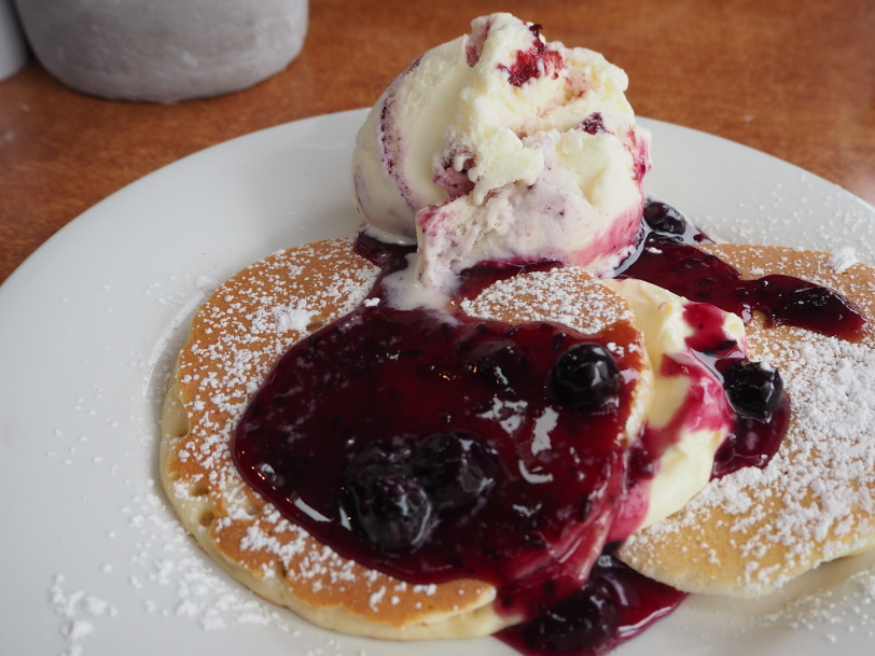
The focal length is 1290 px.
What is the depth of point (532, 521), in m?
0.273
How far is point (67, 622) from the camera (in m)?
0.259
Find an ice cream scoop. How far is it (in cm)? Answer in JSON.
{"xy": [503, 154], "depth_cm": 33.2}
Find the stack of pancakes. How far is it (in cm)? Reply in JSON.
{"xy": [724, 538], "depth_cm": 28.6}
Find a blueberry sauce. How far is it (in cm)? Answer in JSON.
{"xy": [508, 438], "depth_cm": 28.4}
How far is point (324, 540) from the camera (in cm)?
28.1
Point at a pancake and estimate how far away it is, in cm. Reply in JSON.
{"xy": [237, 376], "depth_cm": 31.3}
